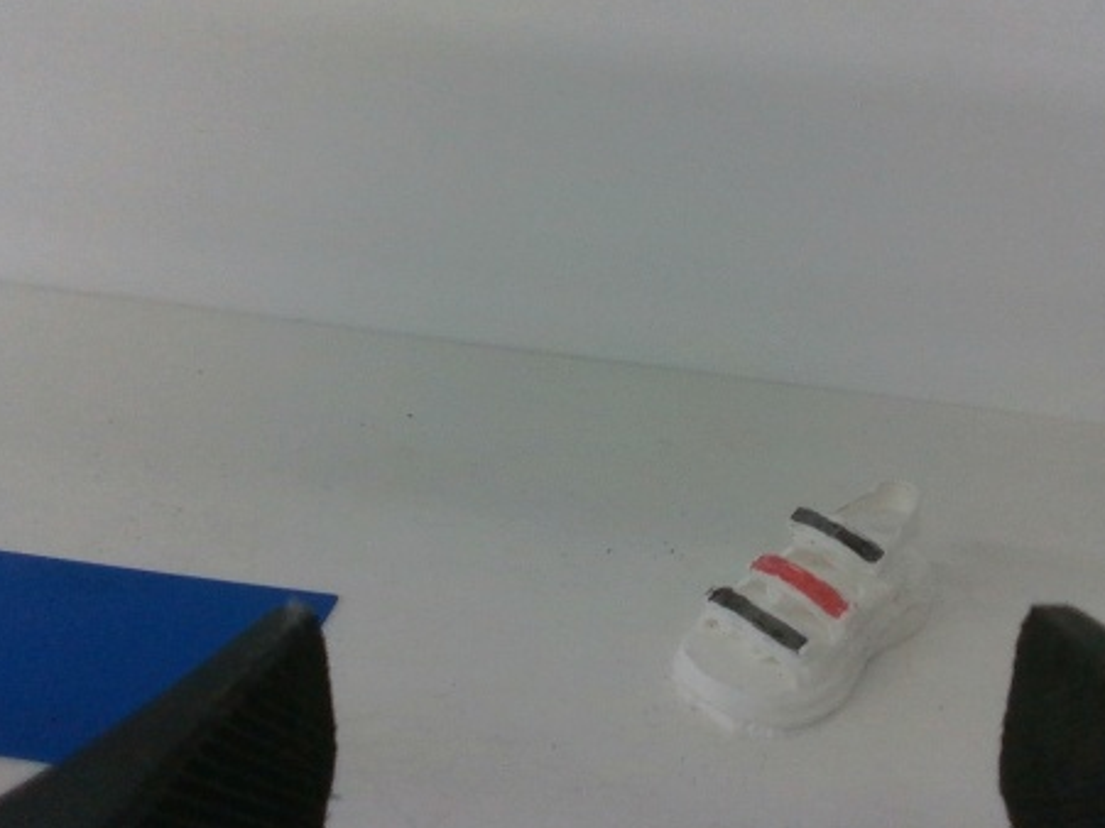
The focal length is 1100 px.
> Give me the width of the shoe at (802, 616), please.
My estimate is 0.054 metres.
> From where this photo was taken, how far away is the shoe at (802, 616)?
Maybe 0.374 metres.
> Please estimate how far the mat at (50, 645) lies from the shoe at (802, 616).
Estimated: 0.263 metres.
